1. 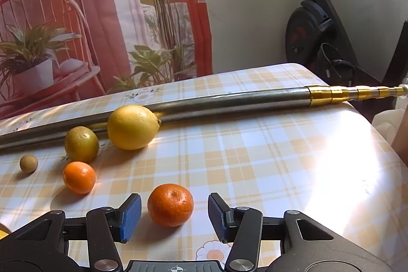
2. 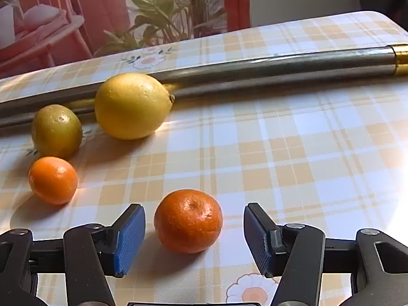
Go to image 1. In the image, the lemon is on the left.
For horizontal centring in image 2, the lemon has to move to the right.
